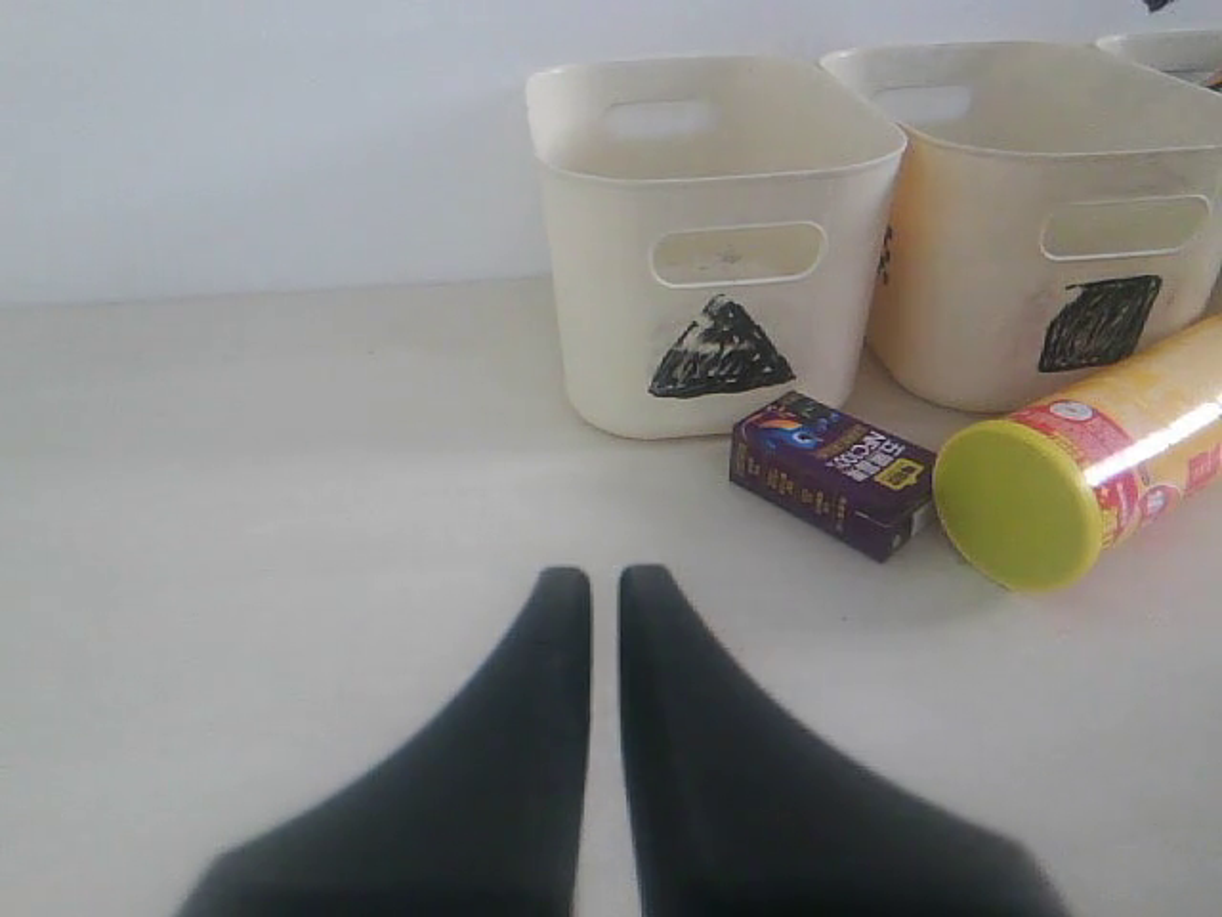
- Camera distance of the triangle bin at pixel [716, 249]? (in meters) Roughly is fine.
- Approximately 0.47 m
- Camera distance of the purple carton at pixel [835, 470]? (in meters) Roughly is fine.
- Approximately 0.40 m
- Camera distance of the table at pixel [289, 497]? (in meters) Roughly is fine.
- Approximately 0.45 m
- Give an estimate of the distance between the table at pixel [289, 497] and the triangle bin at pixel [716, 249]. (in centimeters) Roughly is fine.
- Approximately 24 cm
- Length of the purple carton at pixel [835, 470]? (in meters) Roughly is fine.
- Approximately 0.09 m
